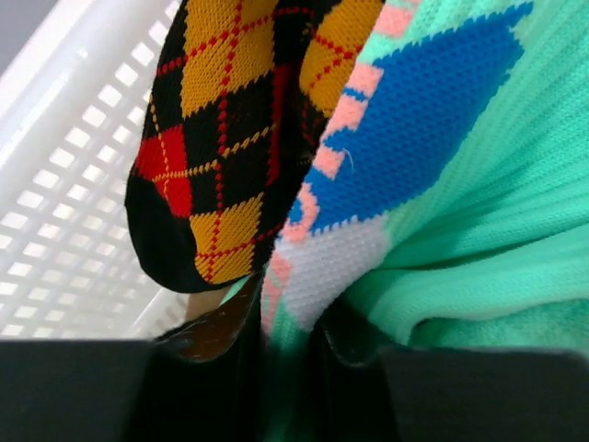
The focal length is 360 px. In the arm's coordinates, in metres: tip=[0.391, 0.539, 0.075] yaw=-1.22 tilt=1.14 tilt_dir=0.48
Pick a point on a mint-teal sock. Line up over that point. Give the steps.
Mint-teal sock: at (442, 230)
Where the gripper would land: (285, 272)
Error right in the picture ≈ 0.058 m
Error up in the picture ≈ 0.007 m
Picture right, in the arm's axes = (cos(yaw), sin(yaw)) = (cos(-1.22), sin(-1.22)) = (0.344, -0.939)
Picture up, in the arm's axes = (-sin(yaw), cos(yaw)) = (0.939, 0.344)
Move = error right × picture right + error up × picture up = 0.058 × (0.344, -0.939) + 0.007 × (0.939, 0.344) = (0.027, -0.052) m
Goal = tip + move = (0.391, 0.539) + (0.027, -0.052) = (0.418, 0.487) m
Length of the move = √(0.027² + (-0.052)²) = 0.059 m
Lined up before moving (within 0.02 m)? 0.059 ≥ 0.02, so no
